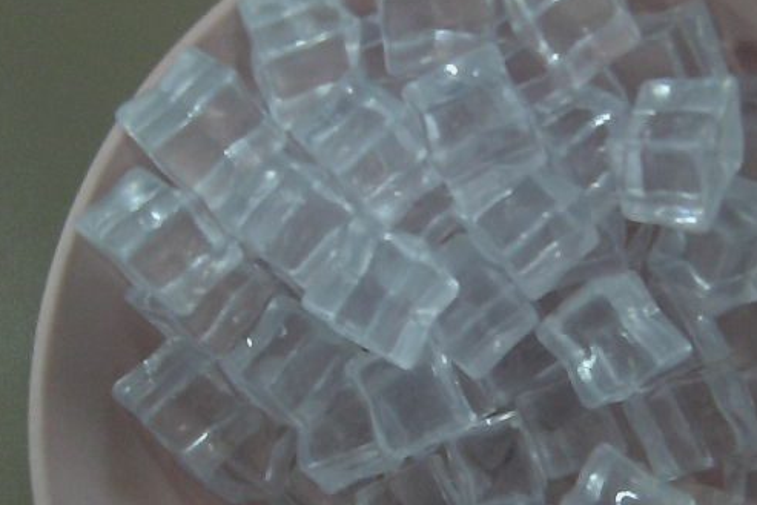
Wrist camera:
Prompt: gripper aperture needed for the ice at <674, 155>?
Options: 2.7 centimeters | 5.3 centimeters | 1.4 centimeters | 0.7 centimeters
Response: 2.7 centimeters

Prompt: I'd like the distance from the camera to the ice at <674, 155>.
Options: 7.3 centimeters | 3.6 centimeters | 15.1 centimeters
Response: 15.1 centimeters

